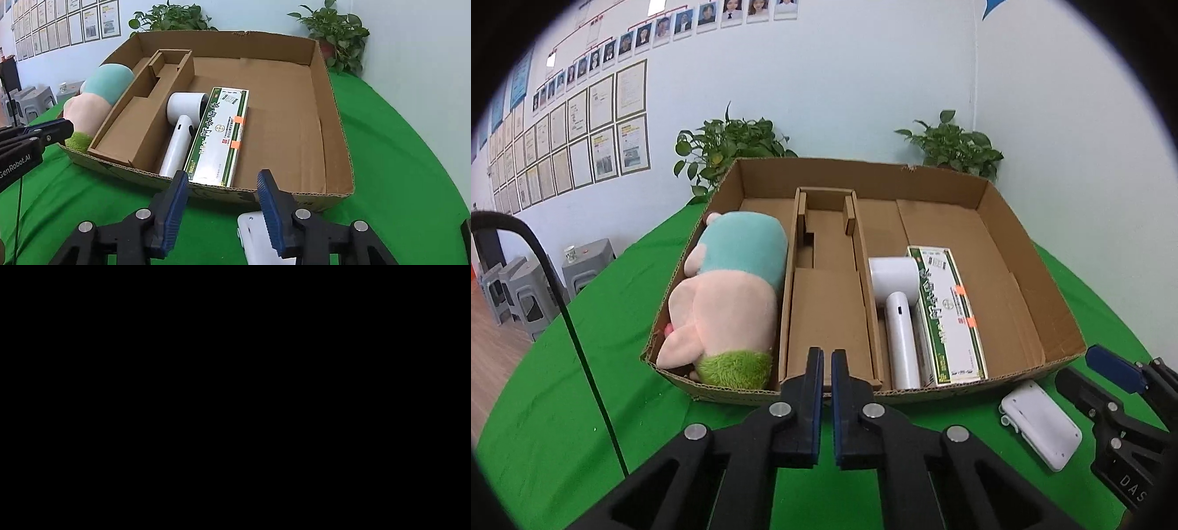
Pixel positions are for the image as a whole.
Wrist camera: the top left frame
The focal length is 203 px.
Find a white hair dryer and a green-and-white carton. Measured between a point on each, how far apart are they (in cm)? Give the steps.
White hair dryer: pixel (182, 124), depth ≈ 30.0 cm
Green-and-white carton: pixel (222, 131), depth ≈ 29.3 cm
Difference in the image plane ≈ 6.0 cm
Depth difference = 30.0 - 29.3 = 0.7 cm
Distance = √(difference in the image plane² + depth difference²) = √(6.0² + 0.7²) = 6.0 cm
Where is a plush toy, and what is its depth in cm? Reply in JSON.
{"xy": [97, 98], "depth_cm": 28.1}
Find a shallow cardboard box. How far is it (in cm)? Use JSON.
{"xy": [331, 105], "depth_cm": 29.1}
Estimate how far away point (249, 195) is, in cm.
21.1
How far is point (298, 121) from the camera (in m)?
0.337
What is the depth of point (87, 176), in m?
0.275
